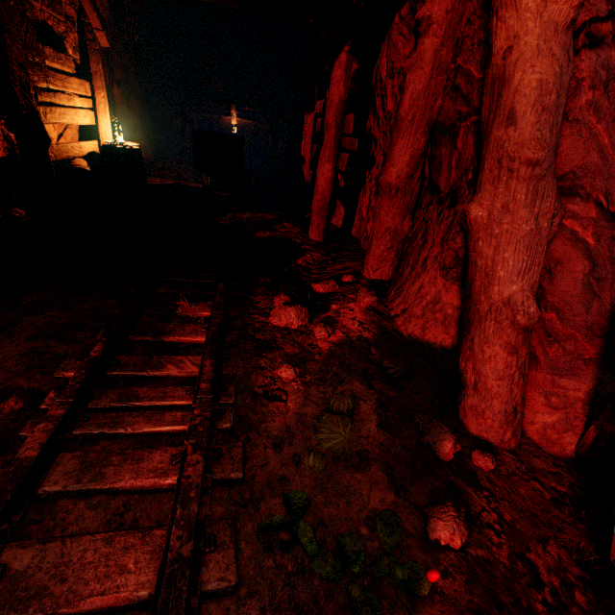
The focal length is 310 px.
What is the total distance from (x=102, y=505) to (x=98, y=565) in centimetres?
29

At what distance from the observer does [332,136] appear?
15.1ft

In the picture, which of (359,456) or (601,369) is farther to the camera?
(601,369)

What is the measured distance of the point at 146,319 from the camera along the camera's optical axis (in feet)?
8.64

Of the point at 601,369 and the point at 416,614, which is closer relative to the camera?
the point at 416,614

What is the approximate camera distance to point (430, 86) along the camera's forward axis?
9.06 feet

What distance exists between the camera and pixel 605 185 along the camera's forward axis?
1.90 metres

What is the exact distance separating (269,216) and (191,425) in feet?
17.1

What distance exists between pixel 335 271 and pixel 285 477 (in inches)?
117

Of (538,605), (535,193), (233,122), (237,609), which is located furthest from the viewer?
(233,122)

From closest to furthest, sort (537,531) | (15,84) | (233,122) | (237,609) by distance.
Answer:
(237,609), (537,531), (15,84), (233,122)

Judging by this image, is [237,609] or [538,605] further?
[538,605]

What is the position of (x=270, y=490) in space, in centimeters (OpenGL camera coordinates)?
(-18, -91, -153)

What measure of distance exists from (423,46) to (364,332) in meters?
2.55

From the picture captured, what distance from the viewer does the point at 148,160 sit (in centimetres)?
965

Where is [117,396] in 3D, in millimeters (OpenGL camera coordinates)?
(-1130, -529, -1830)

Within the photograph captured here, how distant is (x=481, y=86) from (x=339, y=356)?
234cm

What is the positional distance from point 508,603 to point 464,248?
2150mm

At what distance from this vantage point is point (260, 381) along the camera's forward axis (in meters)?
2.13

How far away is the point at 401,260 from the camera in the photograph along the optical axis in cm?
369

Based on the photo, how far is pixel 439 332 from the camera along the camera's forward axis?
253cm

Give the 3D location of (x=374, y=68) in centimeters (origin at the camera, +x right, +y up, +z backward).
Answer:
(104, 371, -478)

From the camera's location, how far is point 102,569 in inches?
44.3
